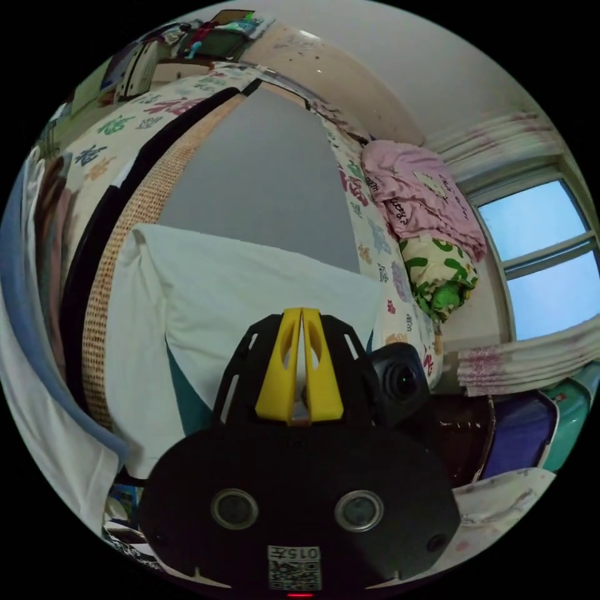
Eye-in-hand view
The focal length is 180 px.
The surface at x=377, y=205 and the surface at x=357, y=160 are 36.7 cm apart.
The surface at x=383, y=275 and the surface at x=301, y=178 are 36.9 cm apart.
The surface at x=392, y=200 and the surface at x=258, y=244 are 71.5 cm apart.
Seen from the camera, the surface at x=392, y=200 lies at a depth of 63.6 cm.
